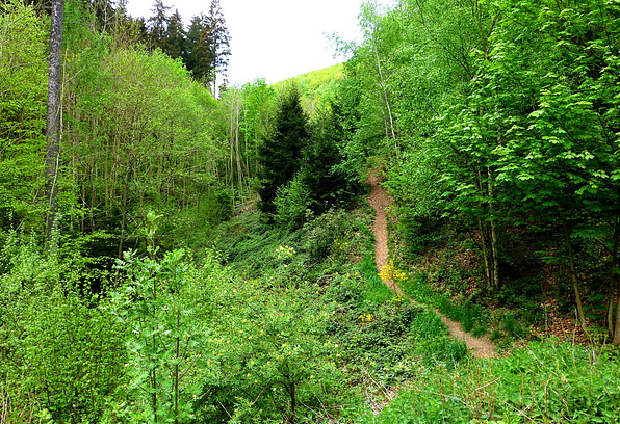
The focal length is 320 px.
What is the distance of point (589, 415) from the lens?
7.34ft

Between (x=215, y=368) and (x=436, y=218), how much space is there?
9125 millimetres

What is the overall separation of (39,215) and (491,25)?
1424 cm

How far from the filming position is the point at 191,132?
1856 centimetres

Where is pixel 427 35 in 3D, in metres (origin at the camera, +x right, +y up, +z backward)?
(3.49, 5.25, -9.53)

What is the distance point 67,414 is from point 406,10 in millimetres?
16226

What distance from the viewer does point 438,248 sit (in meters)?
11.8

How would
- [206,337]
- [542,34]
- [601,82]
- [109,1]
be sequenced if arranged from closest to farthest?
[206,337]
[601,82]
[542,34]
[109,1]

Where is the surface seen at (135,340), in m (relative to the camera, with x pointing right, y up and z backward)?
(-1.36, -1.01, -2.52)

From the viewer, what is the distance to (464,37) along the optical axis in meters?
8.79

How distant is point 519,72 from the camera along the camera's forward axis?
6022 mm

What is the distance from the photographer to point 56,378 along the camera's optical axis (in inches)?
175

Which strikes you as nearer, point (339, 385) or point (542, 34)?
point (339, 385)

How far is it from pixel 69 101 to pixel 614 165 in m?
17.6

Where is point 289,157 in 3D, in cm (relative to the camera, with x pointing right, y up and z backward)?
(-121, 329, -1939)

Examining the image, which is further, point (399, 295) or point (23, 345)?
point (399, 295)

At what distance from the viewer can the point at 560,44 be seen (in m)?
5.38

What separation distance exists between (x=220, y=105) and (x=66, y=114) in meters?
16.6

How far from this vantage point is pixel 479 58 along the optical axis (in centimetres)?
734

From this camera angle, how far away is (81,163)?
14.5 metres

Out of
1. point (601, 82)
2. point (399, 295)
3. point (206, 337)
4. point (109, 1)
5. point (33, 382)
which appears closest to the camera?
point (206, 337)

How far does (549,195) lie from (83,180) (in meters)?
17.6

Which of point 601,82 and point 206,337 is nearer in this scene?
point 206,337
